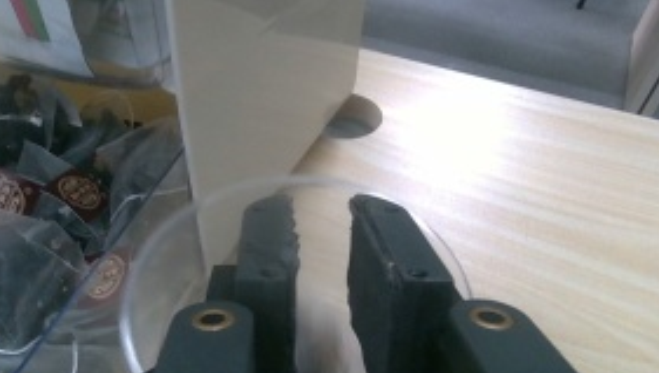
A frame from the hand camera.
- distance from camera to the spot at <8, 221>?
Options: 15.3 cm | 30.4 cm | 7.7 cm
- 15.3 cm
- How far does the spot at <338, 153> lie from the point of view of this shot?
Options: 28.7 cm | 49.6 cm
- 28.7 cm
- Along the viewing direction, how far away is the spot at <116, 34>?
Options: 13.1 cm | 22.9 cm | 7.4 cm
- 13.1 cm
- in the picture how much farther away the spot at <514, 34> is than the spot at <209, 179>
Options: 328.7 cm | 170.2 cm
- 170.2 cm
